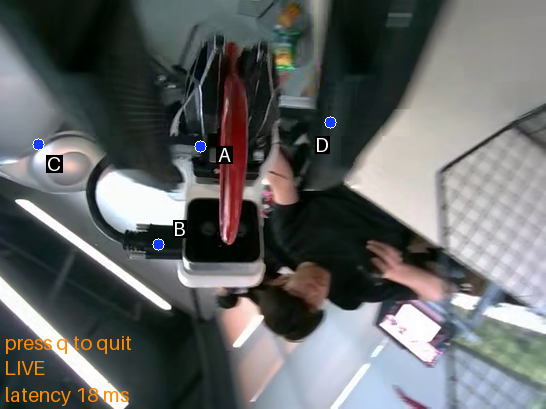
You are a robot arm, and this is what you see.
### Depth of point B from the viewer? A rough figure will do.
174 millimeters

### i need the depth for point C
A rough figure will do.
273 millimeters

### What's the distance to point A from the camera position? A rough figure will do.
171 millimeters

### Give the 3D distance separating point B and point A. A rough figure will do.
55 millimeters

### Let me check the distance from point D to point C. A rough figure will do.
288 millimeters

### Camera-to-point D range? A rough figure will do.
72 millimeters

